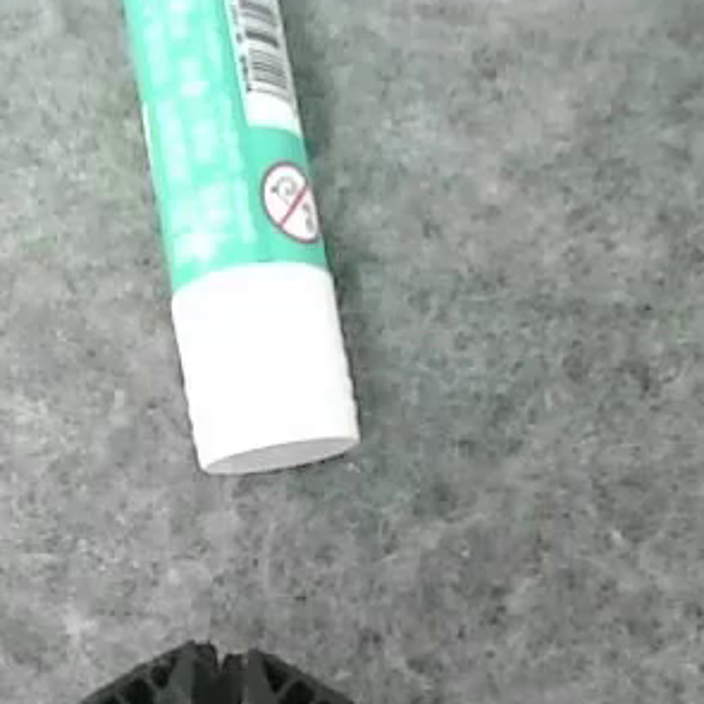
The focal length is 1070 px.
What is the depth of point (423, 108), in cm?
14.6
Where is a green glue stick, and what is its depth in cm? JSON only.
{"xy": [232, 194], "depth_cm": 12.5}
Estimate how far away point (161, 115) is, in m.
0.13
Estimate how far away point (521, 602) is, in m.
0.14
